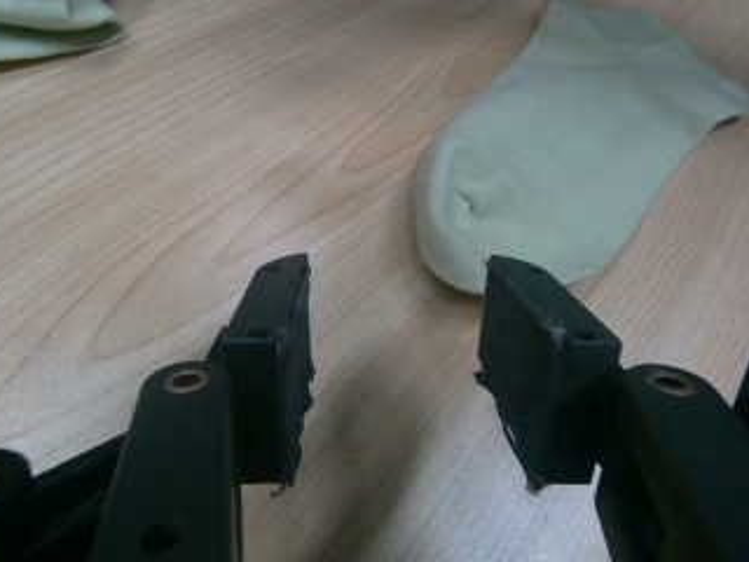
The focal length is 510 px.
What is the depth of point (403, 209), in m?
0.155
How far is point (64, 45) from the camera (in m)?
0.169
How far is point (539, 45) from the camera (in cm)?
21.9
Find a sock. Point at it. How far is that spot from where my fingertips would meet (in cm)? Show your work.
Where the fingertips would meet: pixel (394, 315), depth ≈ 11.4 cm
Sock: pixel (553, 158), depth ≈ 17.0 cm
Forward = object depth − fingertip depth = 17.0 − 11.4 = 5.6 cm
Right of the fingertips ≈ 5.8 cm
Down from the fingertips ≈ -4.9 cm
Distance = √(forward² + right² + down²) = √(5.6² + 5.8² + (-4.9)²) = 9.4 cm
